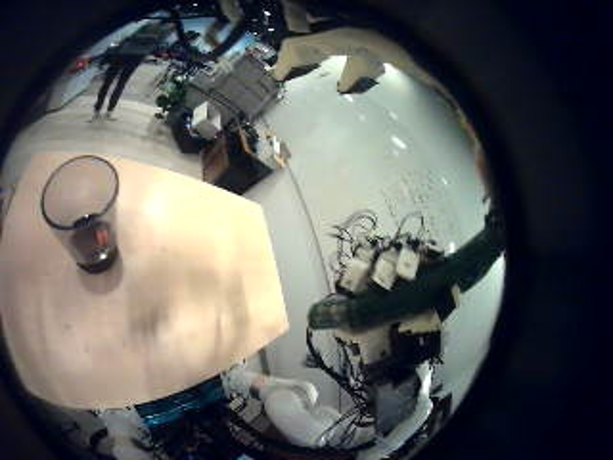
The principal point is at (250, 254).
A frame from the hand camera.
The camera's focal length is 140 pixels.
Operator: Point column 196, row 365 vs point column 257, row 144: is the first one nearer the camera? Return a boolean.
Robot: True
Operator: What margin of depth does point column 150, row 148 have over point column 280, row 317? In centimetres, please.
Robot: Approximately 41.0cm.
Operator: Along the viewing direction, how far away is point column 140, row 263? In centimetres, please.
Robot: It's about 33.6cm away.
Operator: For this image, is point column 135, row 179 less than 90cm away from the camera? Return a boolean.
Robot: True
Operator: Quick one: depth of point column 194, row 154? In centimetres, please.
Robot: It's roughly 161.4cm from the lens.
